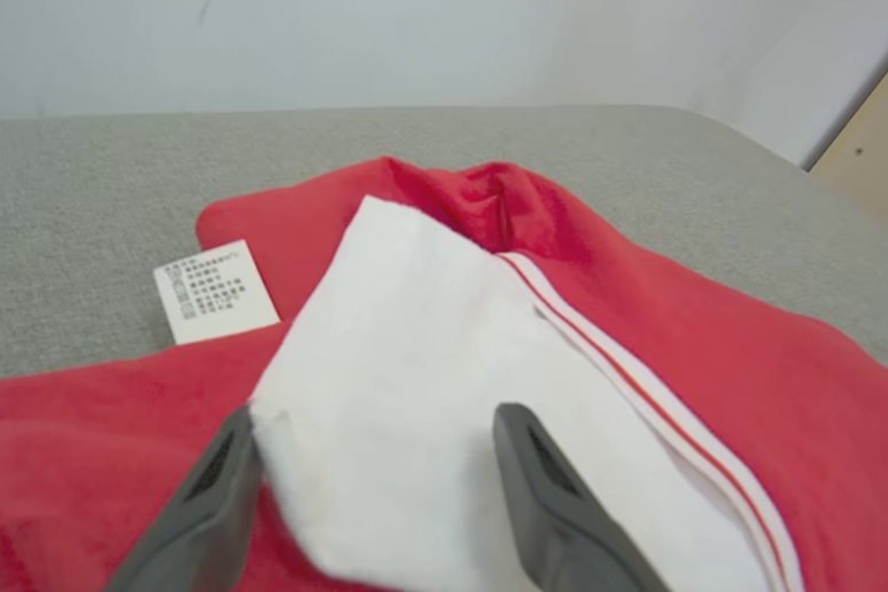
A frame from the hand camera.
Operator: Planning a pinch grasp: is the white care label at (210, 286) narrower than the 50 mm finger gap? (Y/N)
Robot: Y
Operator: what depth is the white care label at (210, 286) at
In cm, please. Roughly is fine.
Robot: 15 cm
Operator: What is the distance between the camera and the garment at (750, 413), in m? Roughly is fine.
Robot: 0.16 m
